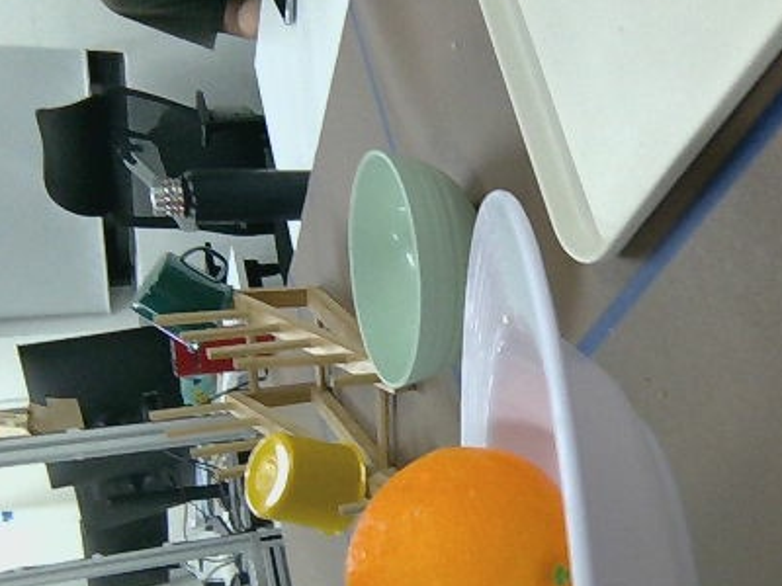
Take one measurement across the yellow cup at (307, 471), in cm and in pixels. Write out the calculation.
True size ≈ 7.0 cm
Endpoints: (297, 522), (314, 438)
Apparent size = √((314 − 297)² + (522 − 438)²) = 86 px
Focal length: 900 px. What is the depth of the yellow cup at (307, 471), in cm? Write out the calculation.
Depth = focal length × true size / apparent size = 900 × 7.0 / 86 = 73.3 cm
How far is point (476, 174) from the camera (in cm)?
57.9
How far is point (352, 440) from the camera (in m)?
0.784
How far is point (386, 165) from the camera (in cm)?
58.1
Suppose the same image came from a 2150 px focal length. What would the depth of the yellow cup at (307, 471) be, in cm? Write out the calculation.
Depth = focal length × true size / apparent size = 2150 × 7.0 / 86 = 175.0 cm
